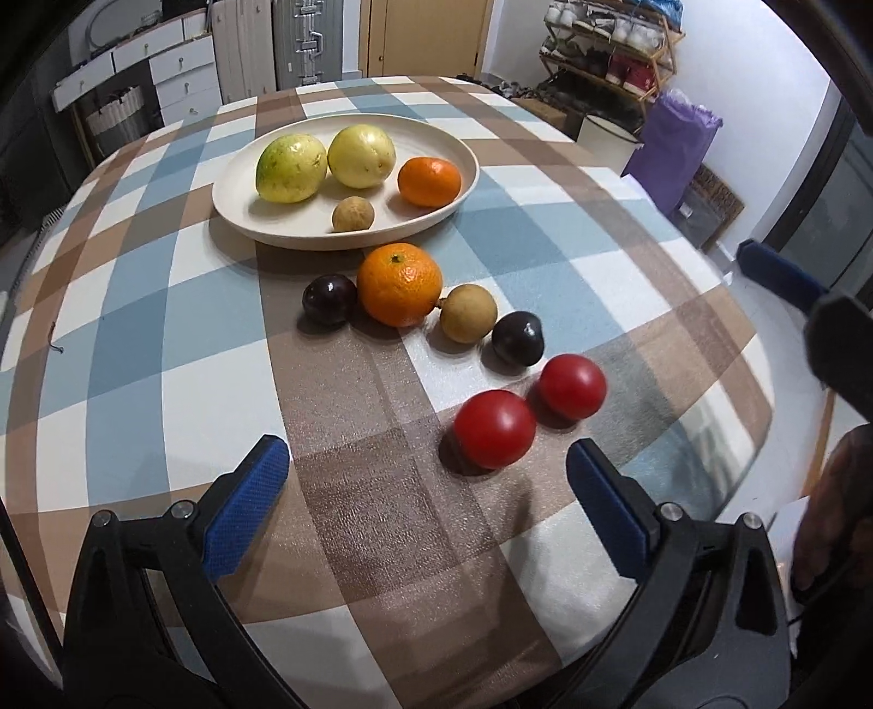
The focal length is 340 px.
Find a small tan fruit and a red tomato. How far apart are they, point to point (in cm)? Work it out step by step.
Small tan fruit: at (468, 316), depth ≈ 14.7 cm
Red tomato: at (495, 427), depth ≈ 11.6 cm
Gap across the image ≈ 4.2 cm
Depth gap = 14.7 − 11.6 = 3.1 cm
Total distance = √(gap across the image² + depth gap²) = √(4.2² + 3.1²) = 5.2 cm
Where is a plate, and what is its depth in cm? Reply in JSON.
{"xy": [301, 225], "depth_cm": 19.8}
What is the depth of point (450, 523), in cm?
11.9
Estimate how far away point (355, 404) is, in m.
0.143
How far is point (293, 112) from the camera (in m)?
0.332
